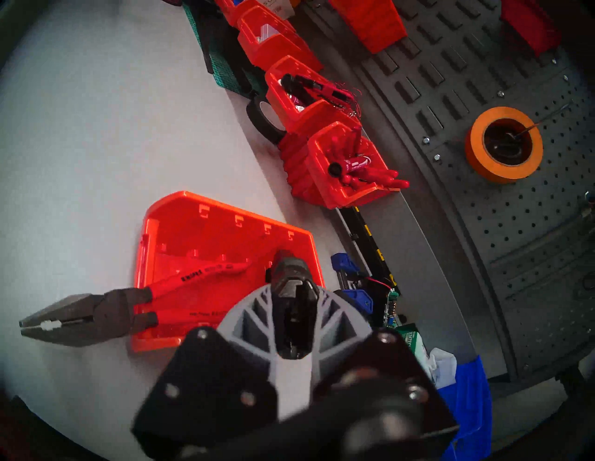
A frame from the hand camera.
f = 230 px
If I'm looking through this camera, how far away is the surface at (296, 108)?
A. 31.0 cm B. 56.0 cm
A
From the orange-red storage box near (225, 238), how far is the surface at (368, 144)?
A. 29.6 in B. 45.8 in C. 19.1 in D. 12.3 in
D
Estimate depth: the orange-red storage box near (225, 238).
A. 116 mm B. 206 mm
B
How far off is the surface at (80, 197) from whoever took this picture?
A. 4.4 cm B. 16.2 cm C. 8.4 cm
B
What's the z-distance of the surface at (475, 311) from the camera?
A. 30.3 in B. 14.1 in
B
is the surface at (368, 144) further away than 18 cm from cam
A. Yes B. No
A
